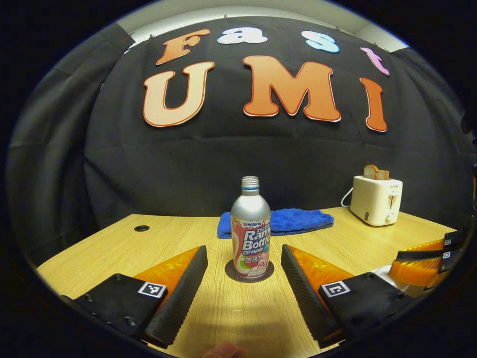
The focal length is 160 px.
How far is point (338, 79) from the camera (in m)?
0.475
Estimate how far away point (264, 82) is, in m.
0.485
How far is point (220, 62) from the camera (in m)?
0.477
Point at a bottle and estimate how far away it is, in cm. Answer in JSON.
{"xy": [250, 213], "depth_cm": 20.9}
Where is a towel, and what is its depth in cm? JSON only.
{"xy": [292, 220], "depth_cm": 45.1}
